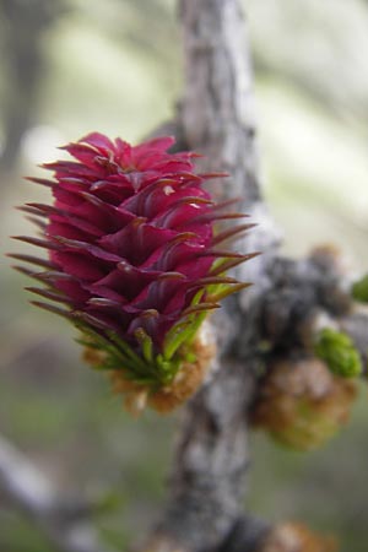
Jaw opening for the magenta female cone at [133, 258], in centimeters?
1 centimeter
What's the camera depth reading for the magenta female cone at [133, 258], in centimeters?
5 centimeters
